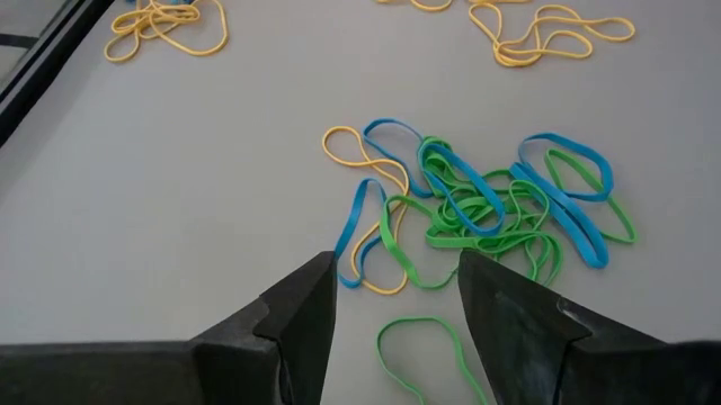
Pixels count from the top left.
Question: Which one is less deep in the scene, the spot at <78, 250> or the spot at <295, 377>?
[A] the spot at <78, 250>
[B] the spot at <295, 377>
Answer: B

Question: How far do you reckon the spot at <328, 232> is from the spot at <397, 273>?
[A] 5 cm
[B] 10 cm
Answer: A

Question: Quick one: depth of the spot at <612, 169>?
[A] 40 cm
[B] 99 cm
[C] 63 cm
[D] 26 cm
Answer: D

